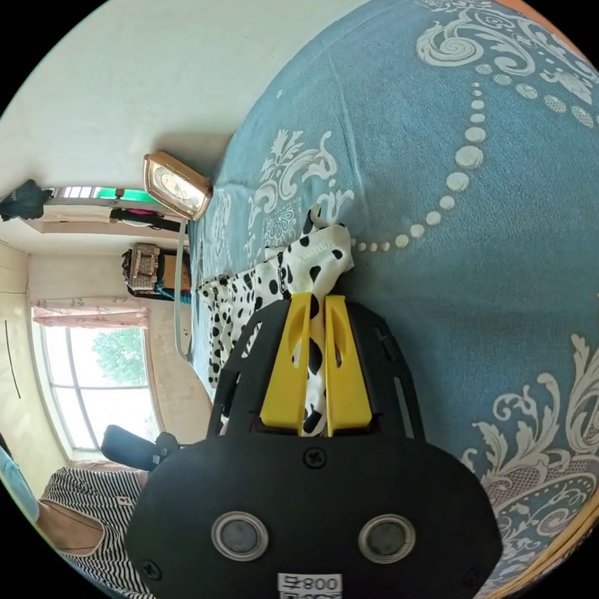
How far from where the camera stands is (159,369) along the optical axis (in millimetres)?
2908

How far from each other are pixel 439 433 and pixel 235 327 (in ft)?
1.33

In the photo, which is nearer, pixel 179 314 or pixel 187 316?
pixel 179 314

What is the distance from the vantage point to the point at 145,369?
9.350ft

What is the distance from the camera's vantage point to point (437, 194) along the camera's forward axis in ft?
0.40

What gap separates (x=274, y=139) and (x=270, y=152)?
31 millimetres

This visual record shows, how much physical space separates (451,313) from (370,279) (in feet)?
0.26

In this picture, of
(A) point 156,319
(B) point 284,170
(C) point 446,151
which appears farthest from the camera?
(A) point 156,319

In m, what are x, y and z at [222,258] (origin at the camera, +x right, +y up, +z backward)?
(-0.244, 0.127, -0.614)

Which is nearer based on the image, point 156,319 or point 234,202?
point 234,202

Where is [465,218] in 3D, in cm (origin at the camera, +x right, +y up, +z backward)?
(11.6, 5.9, -10.7)

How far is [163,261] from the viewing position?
7.603 ft

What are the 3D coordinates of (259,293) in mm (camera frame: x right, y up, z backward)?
(-64, 10, -325)

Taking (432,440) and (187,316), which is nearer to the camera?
(432,440)

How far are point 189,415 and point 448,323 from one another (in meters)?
4.37

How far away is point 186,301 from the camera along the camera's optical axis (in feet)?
8.25

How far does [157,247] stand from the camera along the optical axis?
2.15 metres

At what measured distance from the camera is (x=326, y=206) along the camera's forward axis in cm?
23.1

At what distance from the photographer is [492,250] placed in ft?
0.30

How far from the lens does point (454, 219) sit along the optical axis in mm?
114

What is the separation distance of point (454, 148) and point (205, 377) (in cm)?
107.3

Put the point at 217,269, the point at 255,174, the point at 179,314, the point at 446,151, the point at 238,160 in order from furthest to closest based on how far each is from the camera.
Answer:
the point at 179,314
the point at 217,269
the point at 238,160
the point at 255,174
the point at 446,151

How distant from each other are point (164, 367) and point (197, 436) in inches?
62.22
